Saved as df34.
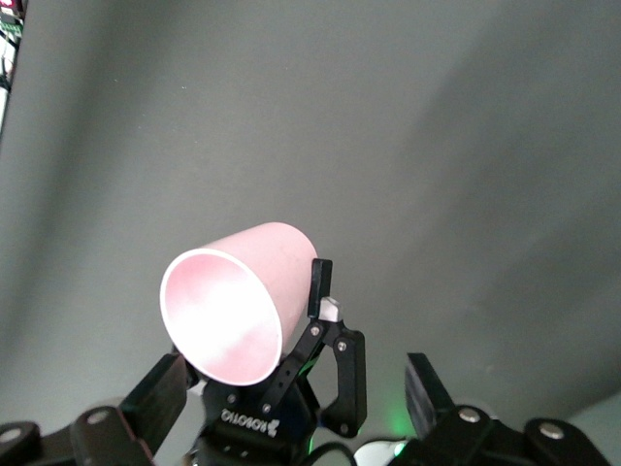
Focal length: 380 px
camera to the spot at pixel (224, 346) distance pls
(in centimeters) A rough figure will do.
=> ~23 cm
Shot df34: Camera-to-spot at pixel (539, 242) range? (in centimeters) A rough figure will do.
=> ~59 cm
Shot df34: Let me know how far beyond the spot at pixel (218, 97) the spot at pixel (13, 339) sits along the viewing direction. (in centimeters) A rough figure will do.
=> ~26 cm
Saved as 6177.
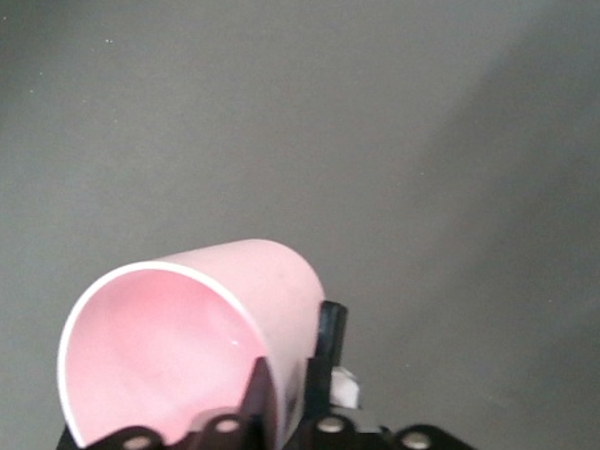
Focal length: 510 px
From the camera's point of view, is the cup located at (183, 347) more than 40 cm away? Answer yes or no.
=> no
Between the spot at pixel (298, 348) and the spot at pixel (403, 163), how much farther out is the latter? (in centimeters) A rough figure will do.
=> ~38 cm
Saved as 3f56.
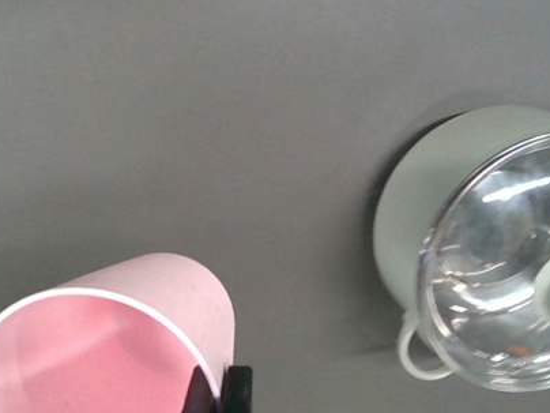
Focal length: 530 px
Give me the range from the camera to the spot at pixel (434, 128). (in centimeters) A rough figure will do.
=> ~56 cm
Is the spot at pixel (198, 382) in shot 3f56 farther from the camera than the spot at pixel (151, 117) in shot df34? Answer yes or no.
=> no
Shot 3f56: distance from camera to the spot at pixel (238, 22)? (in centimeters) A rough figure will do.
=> ~49 cm
